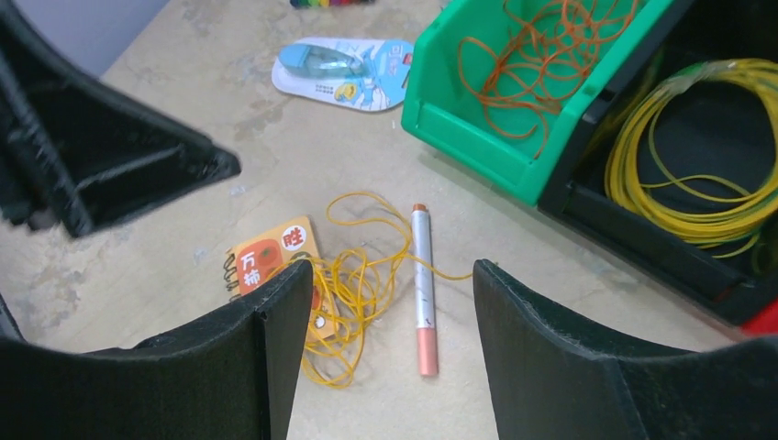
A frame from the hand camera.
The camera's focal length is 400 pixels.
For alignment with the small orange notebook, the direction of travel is left.
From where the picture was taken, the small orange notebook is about 33 cm away.
